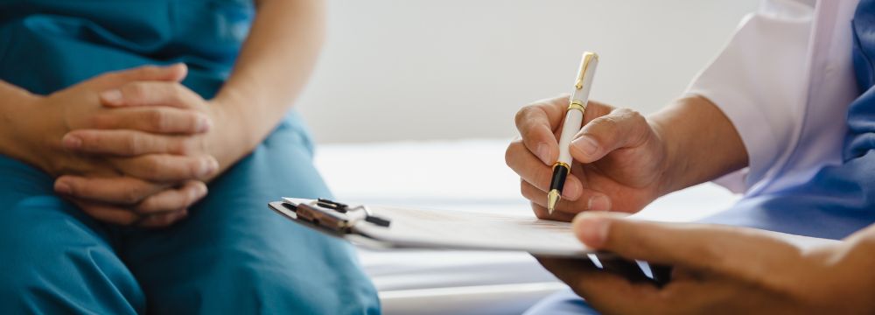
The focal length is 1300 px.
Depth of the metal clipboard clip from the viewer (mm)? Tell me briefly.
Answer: The metal clipboard clip lies at roughly 931 millimeters from the camera.
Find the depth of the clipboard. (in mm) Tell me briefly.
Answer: The clipboard is at a depth of 930 millimeters.
